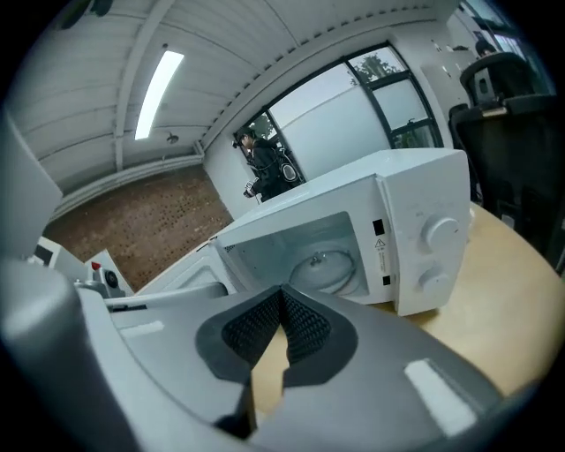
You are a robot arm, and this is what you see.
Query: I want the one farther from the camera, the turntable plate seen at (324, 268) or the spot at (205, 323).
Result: turntable plate seen at (324, 268)
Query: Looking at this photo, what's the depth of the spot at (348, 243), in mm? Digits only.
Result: 363
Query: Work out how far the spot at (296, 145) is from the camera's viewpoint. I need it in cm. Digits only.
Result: 215.1
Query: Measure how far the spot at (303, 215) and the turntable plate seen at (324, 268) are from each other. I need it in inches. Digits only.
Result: 8.7
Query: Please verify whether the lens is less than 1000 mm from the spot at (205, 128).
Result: no
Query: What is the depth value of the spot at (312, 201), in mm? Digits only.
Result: 162
